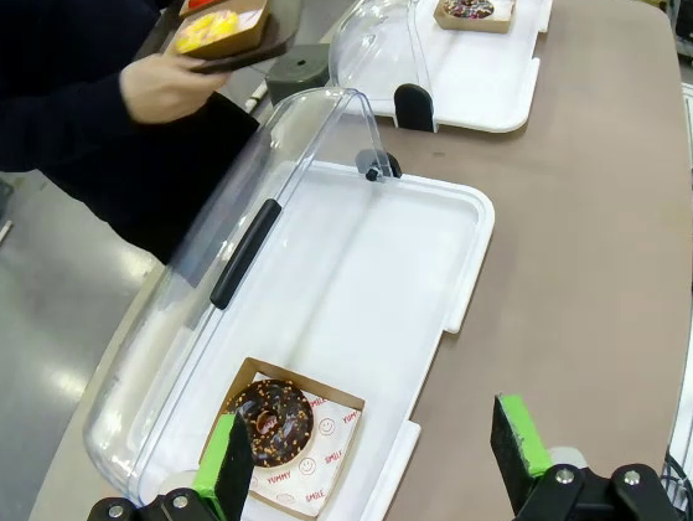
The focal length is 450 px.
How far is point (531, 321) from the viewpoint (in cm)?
44.4

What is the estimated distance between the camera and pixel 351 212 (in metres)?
0.57

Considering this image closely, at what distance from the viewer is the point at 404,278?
50.1cm

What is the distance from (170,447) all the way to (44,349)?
1.81 m

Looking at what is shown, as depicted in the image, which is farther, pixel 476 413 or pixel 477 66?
pixel 477 66

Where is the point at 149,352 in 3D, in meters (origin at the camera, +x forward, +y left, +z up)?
(0.336, 0.160, -0.074)

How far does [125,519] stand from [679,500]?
0.62 m

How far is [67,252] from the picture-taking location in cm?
205.9

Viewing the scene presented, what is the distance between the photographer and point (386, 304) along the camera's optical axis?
491 mm

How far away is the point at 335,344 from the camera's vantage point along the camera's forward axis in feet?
1.58

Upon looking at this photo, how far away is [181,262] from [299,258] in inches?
7.69

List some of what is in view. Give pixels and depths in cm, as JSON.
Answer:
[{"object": "chocolate donut", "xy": [270, 422], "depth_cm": 42.2}]

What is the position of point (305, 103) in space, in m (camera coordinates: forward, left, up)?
(0.429, 0.041, 0.156)

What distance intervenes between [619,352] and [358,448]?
288 millimetres

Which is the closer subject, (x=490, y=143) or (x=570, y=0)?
(x=490, y=143)

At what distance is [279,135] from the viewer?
0.41 m

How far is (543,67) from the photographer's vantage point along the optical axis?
2.085ft
